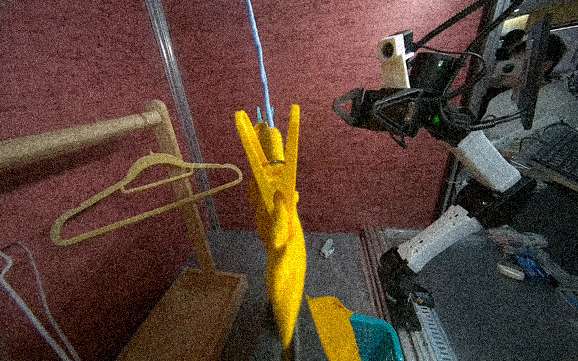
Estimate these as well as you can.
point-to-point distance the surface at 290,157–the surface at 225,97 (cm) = 78.0
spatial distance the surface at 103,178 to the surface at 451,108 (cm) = 80.2
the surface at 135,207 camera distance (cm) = 61.0
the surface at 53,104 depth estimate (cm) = 42.1
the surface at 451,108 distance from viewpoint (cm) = 38.0
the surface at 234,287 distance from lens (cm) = 70.2
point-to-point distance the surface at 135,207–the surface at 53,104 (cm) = 29.7
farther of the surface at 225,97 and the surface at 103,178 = surface at 225,97
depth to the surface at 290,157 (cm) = 9.5
